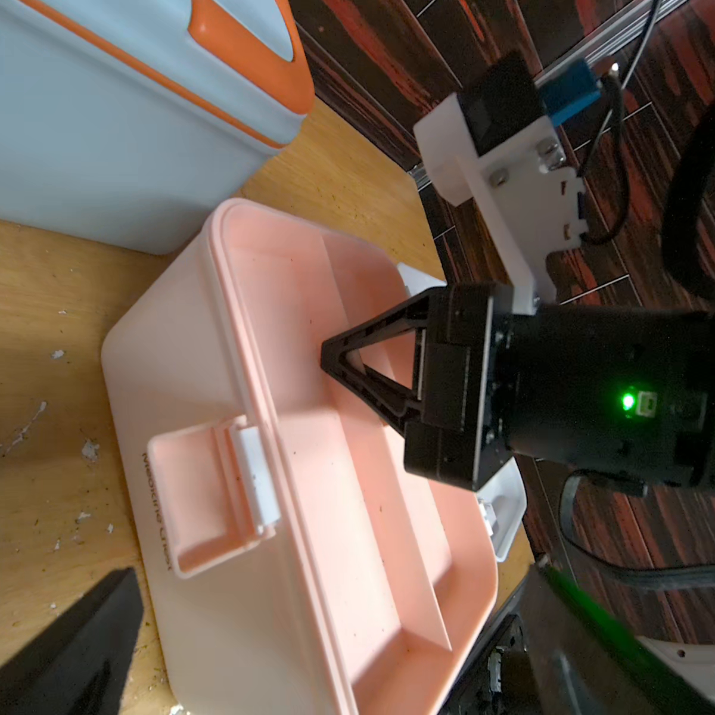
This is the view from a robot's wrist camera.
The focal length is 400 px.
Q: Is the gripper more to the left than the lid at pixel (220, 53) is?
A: No.
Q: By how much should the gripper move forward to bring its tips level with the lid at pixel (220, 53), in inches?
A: The lid at pixel (220, 53) is 5.7in ahead.
